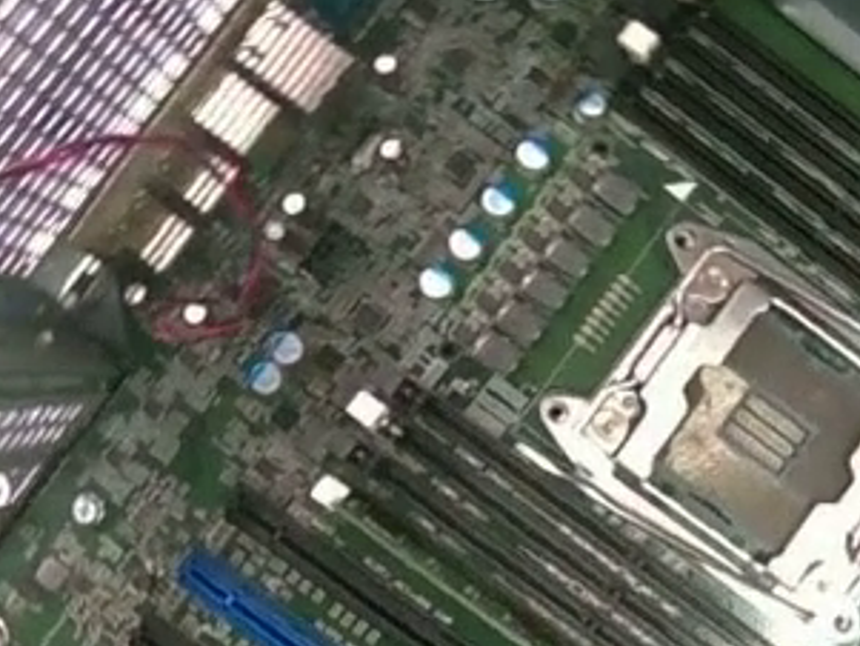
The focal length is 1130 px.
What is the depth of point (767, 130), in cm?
30.0
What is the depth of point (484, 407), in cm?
29.7
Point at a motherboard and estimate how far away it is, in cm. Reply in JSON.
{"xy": [664, 415], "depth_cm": 29.3}
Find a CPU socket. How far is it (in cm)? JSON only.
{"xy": [772, 430], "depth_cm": 29.8}
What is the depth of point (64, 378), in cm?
25.8
